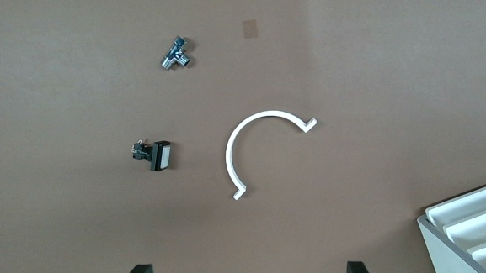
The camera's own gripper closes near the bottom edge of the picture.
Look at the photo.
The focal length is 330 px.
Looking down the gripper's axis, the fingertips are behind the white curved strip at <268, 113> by 41cm.
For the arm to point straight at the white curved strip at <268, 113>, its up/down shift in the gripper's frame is 8cm up.
